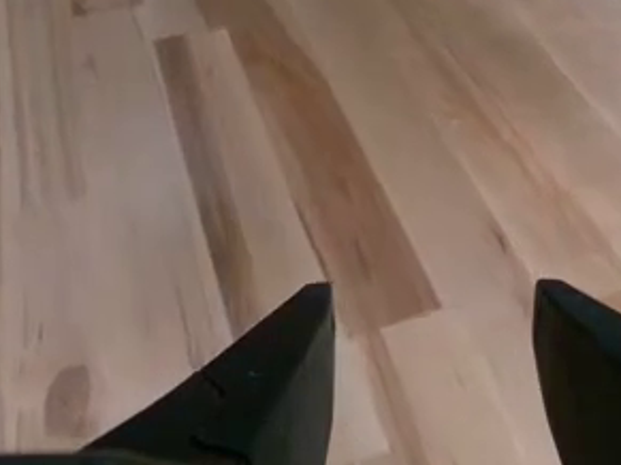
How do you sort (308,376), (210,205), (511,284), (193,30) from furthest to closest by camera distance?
(193,30)
(210,205)
(511,284)
(308,376)

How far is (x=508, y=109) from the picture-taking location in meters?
0.374

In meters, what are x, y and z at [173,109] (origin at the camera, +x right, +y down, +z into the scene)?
(-0.073, -0.067, 0.382)

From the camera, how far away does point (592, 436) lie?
0.082 meters

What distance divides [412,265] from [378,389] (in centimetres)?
6.2

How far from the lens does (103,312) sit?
0.303 meters

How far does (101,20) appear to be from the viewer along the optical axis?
438 millimetres

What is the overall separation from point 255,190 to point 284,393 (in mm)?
276

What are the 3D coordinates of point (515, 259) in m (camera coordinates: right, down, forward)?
(0.094, 0.012, 0.311)

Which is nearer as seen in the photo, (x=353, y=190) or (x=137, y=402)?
(x=137, y=402)

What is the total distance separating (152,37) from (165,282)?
7.24 inches

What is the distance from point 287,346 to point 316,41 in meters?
0.360

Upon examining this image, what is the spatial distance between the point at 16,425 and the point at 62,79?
0.206 metres

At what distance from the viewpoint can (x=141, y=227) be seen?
1.088 feet

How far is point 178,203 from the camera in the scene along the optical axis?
34.0cm

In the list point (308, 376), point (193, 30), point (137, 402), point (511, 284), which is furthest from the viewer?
point (193, 30)

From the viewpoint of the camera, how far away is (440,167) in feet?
1.144

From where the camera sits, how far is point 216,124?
1.226 ft

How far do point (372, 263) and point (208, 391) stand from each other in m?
0.245

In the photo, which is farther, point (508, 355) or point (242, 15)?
point (242, 15)

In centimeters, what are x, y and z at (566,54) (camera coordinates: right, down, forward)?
(15.6, -10.8, 40.4)

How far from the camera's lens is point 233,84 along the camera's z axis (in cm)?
39.5

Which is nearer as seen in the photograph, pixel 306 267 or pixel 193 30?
pixel 306 267
